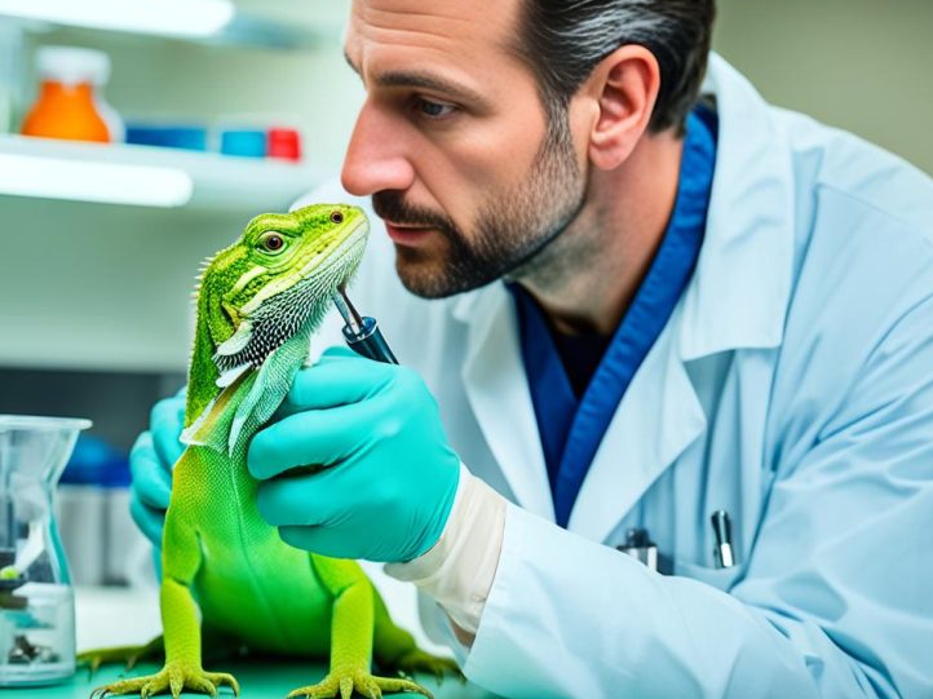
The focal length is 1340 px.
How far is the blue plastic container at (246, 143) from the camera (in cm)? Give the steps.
Endpoints: (219, 142), (267, 144)
Physical span ~ 10.1 cm
Span in pixels = sqrt((267 - 219)**2 + (144 - 142)**2) = 48 px
Distance from the camera = focal length * physical span / span in pixels = 1340 * 10.1 / 48 = 282.0 cm
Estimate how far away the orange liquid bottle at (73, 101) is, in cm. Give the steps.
Endpoints: (68, 46), (69, 141)
Physical span ~ 18.5 cm
Span in pixels = sqrt((69 - 68)**2 + (141 - 46)**2) = 95 px
Distance from the camera = focal length * physical span / span in pixels = 1340 * 18.5 / 95 = 260.9 cm
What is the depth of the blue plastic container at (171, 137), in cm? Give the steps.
Endpoints: (125, 132), (207, 139)
Physical span ~ 16.9 cm
Span in pixels = sqrt((207 - 125)**2 + (139 - 132)**2) = 82 px
Distance from the camera = focal length * physical span / span in pixels = 1340 * 16.9 / 82 = 276.2 cm
